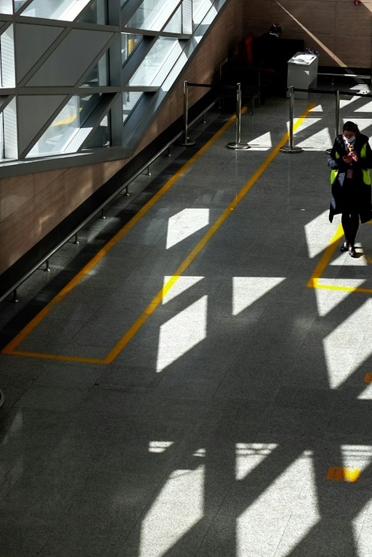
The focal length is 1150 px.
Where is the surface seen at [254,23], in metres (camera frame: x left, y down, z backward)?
(-1.43, -5.29, -24.25)

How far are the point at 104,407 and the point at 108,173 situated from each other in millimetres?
6714

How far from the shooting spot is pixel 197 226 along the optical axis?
49.9 feet

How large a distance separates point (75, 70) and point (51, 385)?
223 inches

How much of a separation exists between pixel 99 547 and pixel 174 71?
12800 millimetres

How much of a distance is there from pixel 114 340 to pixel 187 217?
421cm

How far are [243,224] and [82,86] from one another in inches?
109

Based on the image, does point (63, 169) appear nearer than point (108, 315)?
No

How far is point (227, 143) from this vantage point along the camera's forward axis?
63.4ft

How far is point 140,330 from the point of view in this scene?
11929 mm

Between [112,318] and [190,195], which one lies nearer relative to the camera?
[112,318]

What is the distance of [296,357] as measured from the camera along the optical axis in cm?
1113

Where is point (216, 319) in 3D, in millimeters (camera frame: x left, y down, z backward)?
(-316, 435, -12109)

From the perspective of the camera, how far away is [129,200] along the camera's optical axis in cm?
1647

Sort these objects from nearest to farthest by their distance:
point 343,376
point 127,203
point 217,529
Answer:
point 217,529
point 343,376
point 127,203

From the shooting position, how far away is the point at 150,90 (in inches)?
729

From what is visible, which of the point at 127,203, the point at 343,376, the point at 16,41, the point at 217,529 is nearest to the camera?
the point at 217,529

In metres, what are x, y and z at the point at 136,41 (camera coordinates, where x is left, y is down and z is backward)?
(0.75, -3.62, -17.88)

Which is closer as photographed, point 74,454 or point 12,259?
point 74,454

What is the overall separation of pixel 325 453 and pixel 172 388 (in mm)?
1860

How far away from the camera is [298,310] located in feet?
40.3

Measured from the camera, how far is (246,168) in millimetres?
17845

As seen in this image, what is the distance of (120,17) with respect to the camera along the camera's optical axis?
16637 mm
